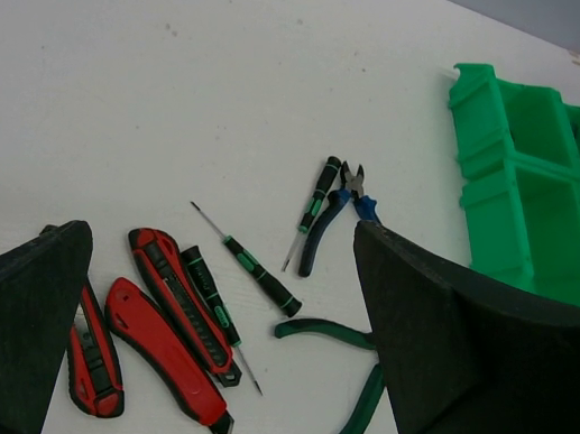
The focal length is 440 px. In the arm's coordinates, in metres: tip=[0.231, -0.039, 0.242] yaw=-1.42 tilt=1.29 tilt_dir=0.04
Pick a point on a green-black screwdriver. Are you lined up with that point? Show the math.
Green-black screwdriver: at (264, 278)
Spot straight below the gripper: (132, 305)
Offset right in the picture ≈ 0.121 m
Offset up in the picture ≈ 0.029 m
Picture right, in the arm's axes = (cos(yaw), sin(yaw)) = (cos(-1.42), sin(-1.42)) = (0.150, -0.989)
Picture up, in the arm's axes = (-sin(yaw), cos(yaw)) = (0.989, 0.150)
Move = offset right * picture right + offset up * picture up = 0.121 * (0.150, -0.989) + 0.029 * (0.989, 0.150) = (0.047, -0.115) m
Target = tip + move = (0.231, -0.039) + (0.047, -0.115) = (0.278, -0.154) m
Distance to move = sqrt(0.047^2 + (-0.115)^2) = 0.124 m
Lined up (within 0.02 m)? 0.124 >= 0.02, so no
